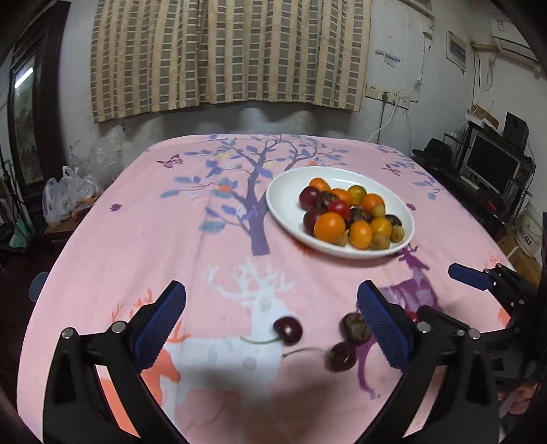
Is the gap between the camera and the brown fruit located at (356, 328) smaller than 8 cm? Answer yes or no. No
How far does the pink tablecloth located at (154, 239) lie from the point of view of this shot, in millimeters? 270 mm, roughly.
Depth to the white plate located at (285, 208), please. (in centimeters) Depth: 33.9 cm.
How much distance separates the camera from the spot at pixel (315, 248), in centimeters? I'd estimate 27.4 cm.
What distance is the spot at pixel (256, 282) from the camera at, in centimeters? Estimated at 23.7 cm.
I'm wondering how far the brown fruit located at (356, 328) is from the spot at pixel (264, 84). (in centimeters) Looks like 100.5 cm.
